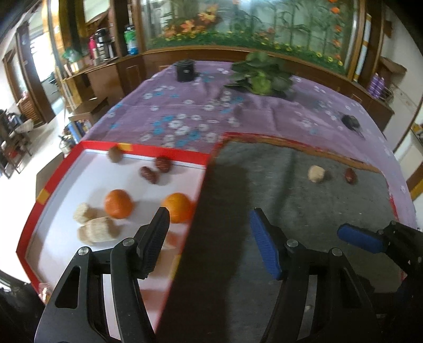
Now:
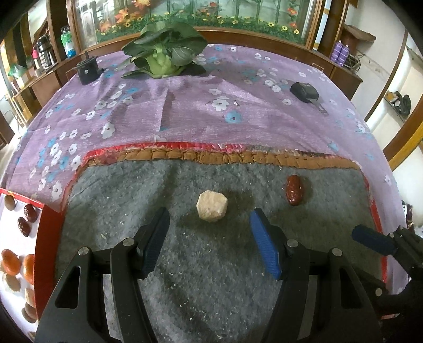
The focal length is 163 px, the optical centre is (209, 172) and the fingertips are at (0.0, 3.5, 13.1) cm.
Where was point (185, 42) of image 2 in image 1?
[280, 73]
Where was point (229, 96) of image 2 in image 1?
[309, 118]
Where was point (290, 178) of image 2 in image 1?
[346, 170]
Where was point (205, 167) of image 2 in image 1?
[308, 155]
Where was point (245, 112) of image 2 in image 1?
[321, 130]
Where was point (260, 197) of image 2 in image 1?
[334, 176]
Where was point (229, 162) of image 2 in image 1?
[318, 155]
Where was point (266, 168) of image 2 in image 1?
[335, 162]
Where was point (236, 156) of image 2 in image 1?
[321, 153]
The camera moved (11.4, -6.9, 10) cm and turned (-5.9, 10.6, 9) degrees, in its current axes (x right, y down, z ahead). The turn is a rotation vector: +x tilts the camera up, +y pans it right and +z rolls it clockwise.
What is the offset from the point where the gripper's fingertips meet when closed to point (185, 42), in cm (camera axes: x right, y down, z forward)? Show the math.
In image 1: (280, 73)
Lens distortion: too large to triangulate
Depth by eye ≈ 20.9 cm
Right of the camera ≈ -4.0 cm
Down from the camera ≈ -22.1 cm
Offset = (right, down, depth) - fingertips = (-4.0, -22.1, 20.9) - (0.0, 3.5, 13.1) = (-4.0, -25.6, 7.8) cm
If I closed now, would that point be between the fingertips? no
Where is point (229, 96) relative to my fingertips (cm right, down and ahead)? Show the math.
In image 1: (309, 118)
Lens distortion: too large to triangulate
Depth by eye ≈ 22.4 cm
Right of the camera ≈ 2.9 cm
Down from the camera ≈ -11.4 cm
Offset = (right, down, depth) - fingertips = (2.9, -11.4, 22.4) - (0.0, 3.5, 13.1) = (2.9, -14.9, 9.3) cm
If I closed now, would that point be between the fingertips? no
